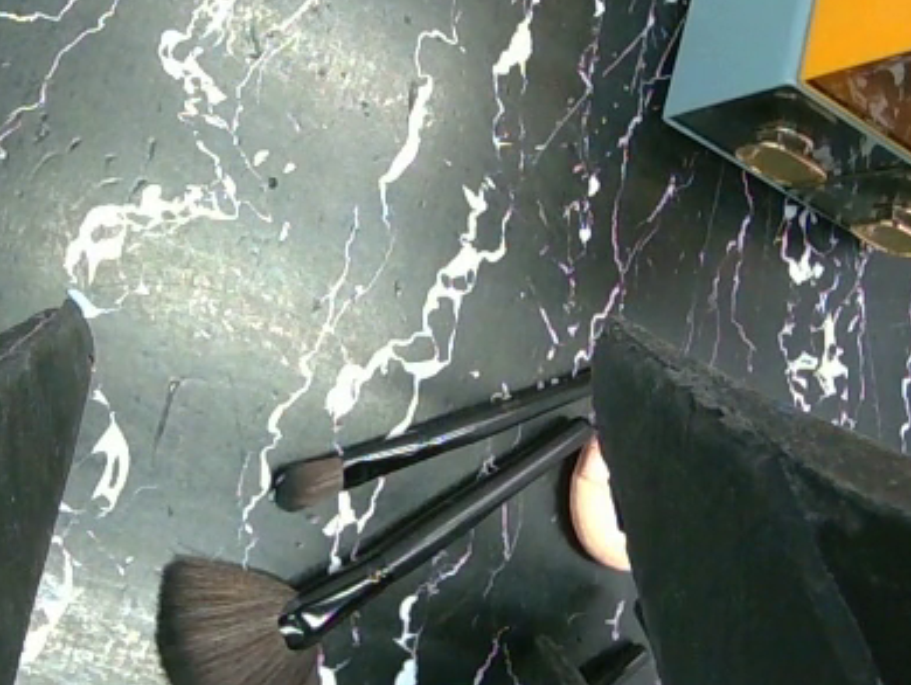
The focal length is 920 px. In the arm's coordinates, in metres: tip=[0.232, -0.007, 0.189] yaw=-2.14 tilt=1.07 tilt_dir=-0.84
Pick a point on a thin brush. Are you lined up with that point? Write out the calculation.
Thin brush: pixel (239, 632)
Going straight down, the gripper lands at: (109, 333)
Error right in the picture ~ 0.045 m
Error up in the picture ~ -0.098 m
Picture right, in the arm's axes = (cos(yaw), sin(yaw)) = (cos(-2.14), sin(-2.14)) = (-0.539, -0.842)
Picture up, in the arm's axes = (-sin(yaw), cos(yaw)) = (0.842, -0.539)
Move = error right * picture right + error up * picture up = 0.045 * (-0.539, -0.842) + (-0.098) * (0.842, -0.539) = (-0.107, 0.015) m
Goal = tip + move = (0.232, -0.007) + (-0.107, 0.015) = (0.125, 0.008) m
Length of the move = sqrt((-0.107)**2 + 0.015**2) = 0.108 m
Lined up (within 0.02 m)? 0.108 >= 0.02, so no
